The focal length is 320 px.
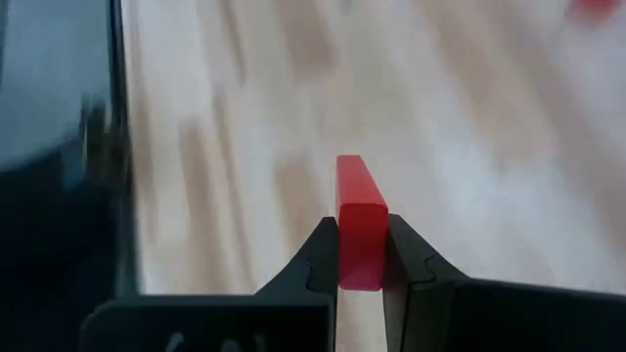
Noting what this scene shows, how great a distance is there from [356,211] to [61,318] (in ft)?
1.175

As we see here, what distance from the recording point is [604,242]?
0.215m

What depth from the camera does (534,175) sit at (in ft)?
0.778

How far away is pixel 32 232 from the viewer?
343 mm

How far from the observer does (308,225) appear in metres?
0.269

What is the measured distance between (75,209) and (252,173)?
20.5 cm

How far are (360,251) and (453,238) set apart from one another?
0.590 feet

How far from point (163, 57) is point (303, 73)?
0.581ft

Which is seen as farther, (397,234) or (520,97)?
(520,97)

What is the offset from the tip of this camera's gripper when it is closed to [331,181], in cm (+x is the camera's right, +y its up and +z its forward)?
(0.1, 1.6, 16.5)

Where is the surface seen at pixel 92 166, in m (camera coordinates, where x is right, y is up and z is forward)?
(-0.229, 0.012, 0.324)

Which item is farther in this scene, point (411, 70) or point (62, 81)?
point (62, 81)

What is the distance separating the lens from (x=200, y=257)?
0.939ft

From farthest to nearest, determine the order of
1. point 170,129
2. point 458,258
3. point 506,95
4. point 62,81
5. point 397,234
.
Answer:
point 62,81 > point 170,129 > point 506,95 > point 458,258 > point 397,234

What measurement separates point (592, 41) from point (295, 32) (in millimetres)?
256

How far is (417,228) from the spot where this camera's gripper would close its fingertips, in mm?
155

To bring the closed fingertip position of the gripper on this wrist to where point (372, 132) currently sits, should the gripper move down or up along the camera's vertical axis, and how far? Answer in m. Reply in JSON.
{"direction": "up", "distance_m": 0.059}

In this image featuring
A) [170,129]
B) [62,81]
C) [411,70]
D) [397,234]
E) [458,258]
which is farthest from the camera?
[62,81]

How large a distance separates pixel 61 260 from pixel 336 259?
0.369m

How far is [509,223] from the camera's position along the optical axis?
0.763 feet

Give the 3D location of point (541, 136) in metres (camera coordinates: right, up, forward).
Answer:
(0.171, 0.032, 0.243)

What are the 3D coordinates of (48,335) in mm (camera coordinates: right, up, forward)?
(-257, -150, 304)

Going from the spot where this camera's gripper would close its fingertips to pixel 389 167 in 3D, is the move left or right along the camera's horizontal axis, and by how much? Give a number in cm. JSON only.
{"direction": "right", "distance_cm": 4.9}

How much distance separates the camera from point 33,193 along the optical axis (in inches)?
14.11

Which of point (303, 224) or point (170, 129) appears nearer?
point (303, 224)

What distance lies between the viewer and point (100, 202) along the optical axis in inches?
13.05

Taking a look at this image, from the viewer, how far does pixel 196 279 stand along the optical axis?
28.1cm
